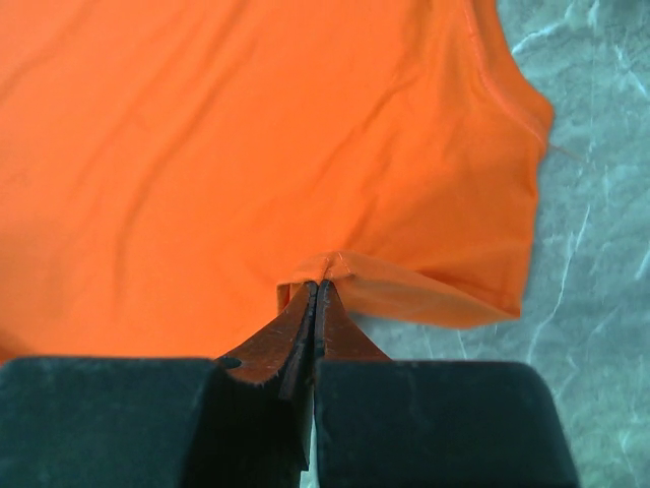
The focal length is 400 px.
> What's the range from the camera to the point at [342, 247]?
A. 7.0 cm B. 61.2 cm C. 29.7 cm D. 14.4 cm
C
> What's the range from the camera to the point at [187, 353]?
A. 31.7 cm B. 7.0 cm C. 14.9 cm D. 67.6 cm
A
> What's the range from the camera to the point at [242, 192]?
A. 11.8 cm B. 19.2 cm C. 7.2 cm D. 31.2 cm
D
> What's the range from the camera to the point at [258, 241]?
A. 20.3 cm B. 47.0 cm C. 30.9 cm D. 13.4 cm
C
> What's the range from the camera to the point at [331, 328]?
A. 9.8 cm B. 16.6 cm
A
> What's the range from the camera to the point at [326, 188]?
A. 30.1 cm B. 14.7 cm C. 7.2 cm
A
